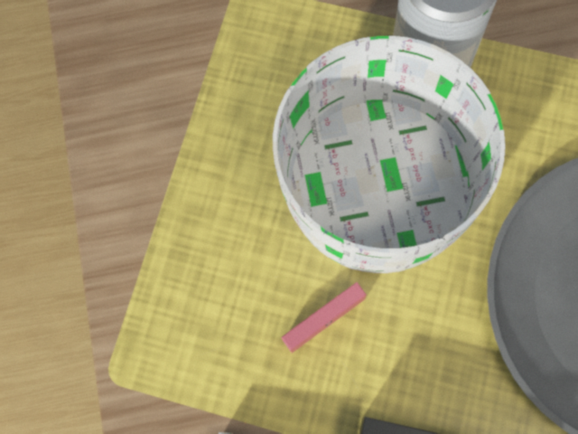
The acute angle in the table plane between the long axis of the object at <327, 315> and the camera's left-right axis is 36 deg.
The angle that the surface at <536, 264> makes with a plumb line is 77 deg.
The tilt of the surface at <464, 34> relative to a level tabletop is 90 deg.
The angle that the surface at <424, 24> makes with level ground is 90 deg.
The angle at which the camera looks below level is 74 deg.
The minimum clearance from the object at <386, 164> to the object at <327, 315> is 1.0 centimeters.
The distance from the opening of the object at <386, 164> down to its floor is 9.3 centimeters.
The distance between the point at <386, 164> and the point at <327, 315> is 13.2 centimeters.
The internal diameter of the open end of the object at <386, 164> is 14.9 centimeters.
